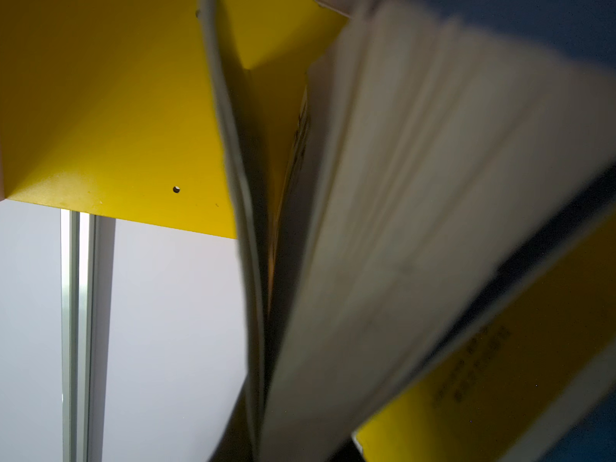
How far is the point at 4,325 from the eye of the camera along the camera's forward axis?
0.314 metres

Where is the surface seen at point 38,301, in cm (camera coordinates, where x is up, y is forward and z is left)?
(-8.8, 31.5, 35.9)

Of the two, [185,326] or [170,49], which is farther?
[185,326]

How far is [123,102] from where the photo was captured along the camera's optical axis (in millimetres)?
185

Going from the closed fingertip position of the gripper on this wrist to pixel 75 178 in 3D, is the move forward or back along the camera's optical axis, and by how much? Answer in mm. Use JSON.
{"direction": "forward", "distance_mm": 101}

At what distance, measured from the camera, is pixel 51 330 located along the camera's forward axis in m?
0.334

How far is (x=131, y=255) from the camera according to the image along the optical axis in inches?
13.13

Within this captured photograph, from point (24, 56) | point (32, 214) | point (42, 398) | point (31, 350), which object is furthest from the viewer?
point (42, 398)

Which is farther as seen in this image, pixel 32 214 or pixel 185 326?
pixel 185 326

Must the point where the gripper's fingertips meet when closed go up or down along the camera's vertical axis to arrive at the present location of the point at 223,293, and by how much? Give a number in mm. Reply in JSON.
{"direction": "down", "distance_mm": 43}

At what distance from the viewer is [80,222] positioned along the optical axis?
10.97 inches

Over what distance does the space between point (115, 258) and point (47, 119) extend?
202 mm

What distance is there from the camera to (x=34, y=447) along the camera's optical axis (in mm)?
396

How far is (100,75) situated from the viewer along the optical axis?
17.5 centimetres

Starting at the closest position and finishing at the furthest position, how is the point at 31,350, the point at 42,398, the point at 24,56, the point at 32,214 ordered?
the point at 24,56 < the point at 32,214 < the point at 31,350 < the point at 42,398

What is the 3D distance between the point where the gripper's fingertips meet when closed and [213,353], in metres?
0.399

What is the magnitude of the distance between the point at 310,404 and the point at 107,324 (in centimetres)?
42.3

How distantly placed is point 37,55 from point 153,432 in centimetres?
56.0

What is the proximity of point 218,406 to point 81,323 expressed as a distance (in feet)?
0.932

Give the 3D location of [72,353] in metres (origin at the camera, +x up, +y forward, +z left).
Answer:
(-0.158, 0.332, 0.324)

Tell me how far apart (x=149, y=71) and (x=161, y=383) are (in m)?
0.448

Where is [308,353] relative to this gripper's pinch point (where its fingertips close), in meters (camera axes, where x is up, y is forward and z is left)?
(0.025, -0.041, -0.010)

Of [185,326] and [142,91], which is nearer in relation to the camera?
[142,91]

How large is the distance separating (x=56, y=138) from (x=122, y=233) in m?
0.163

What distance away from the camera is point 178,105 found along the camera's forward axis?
19.7 centimetres

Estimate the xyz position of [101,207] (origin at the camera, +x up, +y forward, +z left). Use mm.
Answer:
(19, 212, 182)

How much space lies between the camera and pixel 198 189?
0.752 ft
